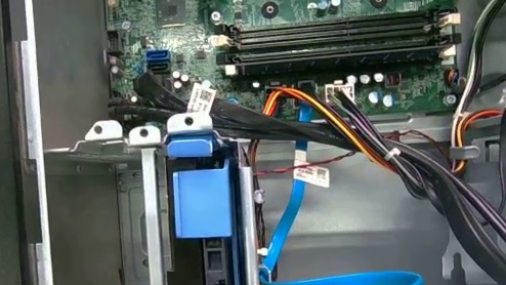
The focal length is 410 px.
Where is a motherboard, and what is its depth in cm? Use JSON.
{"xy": [245, 16], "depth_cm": 29.3}
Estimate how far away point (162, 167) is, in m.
0.165
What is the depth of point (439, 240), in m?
0.299
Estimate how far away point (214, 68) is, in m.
0.295
